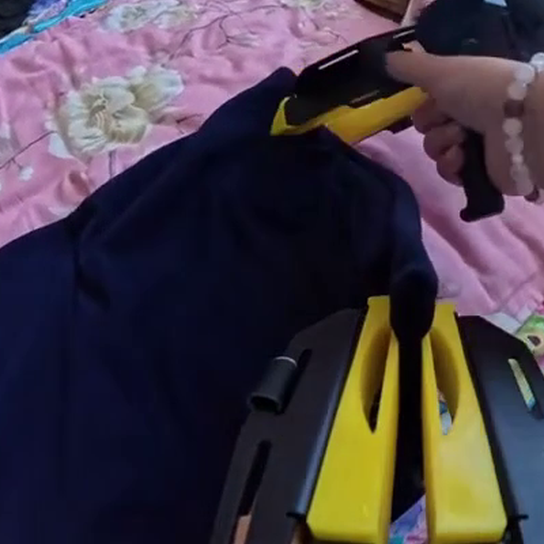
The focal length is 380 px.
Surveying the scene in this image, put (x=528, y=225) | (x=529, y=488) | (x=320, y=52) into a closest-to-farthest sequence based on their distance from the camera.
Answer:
(x=529, y=488) < (x=528, y=225) < (x=320, y=52)

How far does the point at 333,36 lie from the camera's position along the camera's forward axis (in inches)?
19.16

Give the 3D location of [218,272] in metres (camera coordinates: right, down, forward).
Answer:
(-0.035, 0.000, 0.257)

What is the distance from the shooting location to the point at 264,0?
0.553 meters

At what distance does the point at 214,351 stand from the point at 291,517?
0.172 meters

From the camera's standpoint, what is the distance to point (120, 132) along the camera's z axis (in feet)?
1.267

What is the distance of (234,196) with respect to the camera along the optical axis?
283 millimetres

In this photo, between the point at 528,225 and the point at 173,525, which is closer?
the point at 173,525

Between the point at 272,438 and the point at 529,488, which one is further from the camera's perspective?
the point at 272,438

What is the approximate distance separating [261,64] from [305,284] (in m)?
0.324

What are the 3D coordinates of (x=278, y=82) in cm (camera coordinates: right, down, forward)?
(-0.4, -15.9, 31.0)

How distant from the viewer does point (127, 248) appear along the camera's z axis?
277mm

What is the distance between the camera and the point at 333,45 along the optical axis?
46.7 centimetres

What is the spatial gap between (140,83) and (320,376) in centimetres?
46.0

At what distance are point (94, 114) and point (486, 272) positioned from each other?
437mm

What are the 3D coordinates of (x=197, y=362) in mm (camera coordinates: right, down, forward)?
(-45, 51, 227)

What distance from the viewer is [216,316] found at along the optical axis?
24.2cm

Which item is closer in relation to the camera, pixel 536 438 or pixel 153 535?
pixel 536 438

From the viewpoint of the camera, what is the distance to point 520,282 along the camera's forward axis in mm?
256

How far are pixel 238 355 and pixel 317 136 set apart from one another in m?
0.161

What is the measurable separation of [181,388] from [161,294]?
0.210 ft

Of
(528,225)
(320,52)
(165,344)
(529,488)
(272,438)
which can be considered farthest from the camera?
(320,52)

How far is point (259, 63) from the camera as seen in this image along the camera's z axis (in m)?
0.439
